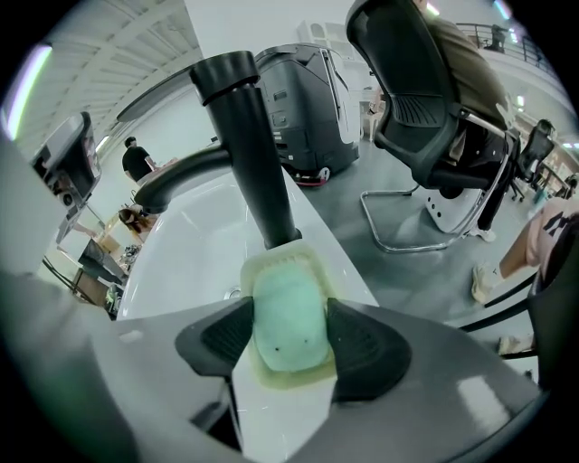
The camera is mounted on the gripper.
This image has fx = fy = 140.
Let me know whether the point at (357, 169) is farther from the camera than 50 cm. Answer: Yep.
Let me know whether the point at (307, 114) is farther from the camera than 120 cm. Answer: Nope.
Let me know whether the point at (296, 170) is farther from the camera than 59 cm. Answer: Yep.
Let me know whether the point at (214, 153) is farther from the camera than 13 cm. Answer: Nope.
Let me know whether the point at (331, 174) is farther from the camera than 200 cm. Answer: Nope.
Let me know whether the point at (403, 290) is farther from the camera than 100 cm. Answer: Nope.
